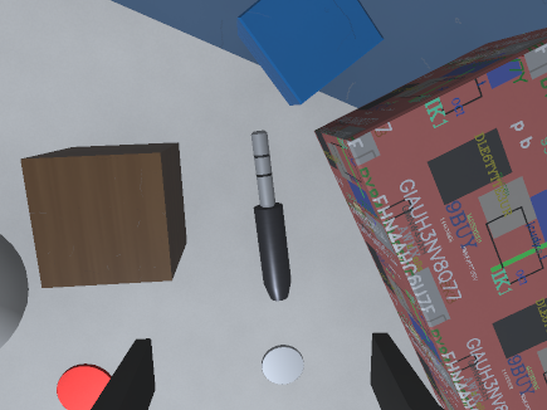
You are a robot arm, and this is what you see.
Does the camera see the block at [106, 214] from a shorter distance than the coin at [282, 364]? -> Yes.
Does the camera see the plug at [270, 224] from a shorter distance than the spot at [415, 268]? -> No.
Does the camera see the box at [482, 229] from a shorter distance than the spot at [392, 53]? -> Yes.
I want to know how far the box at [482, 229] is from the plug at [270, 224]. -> The box at [482, 229] and the plug at [270, 224] sit about 7.4 centimetres from each other.
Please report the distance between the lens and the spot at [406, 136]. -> The distance from the camera to the spot at [406, 136] is 12.1 centimetres.
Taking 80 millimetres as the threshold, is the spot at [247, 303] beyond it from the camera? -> Yes.
